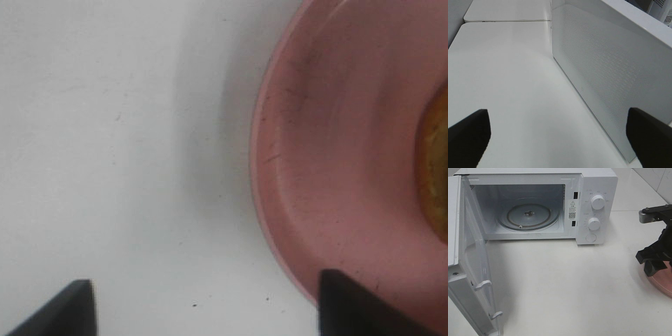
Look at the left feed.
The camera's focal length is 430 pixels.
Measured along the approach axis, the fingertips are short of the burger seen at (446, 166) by 9.2 centimeters.
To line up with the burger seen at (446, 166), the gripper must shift right.
